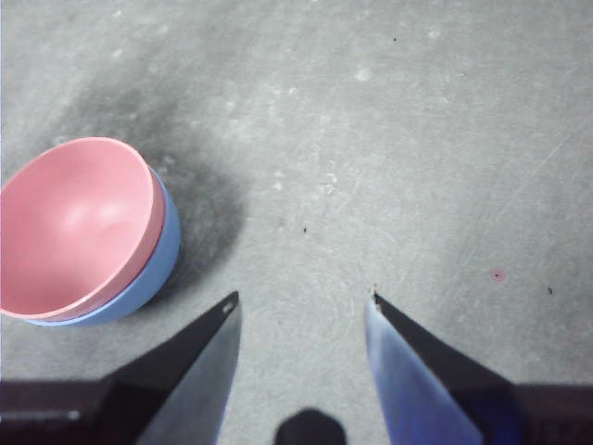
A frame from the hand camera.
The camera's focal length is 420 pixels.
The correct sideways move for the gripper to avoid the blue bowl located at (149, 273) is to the right.
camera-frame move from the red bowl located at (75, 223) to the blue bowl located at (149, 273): 99 mm right, 34 mm down and 86 mm back
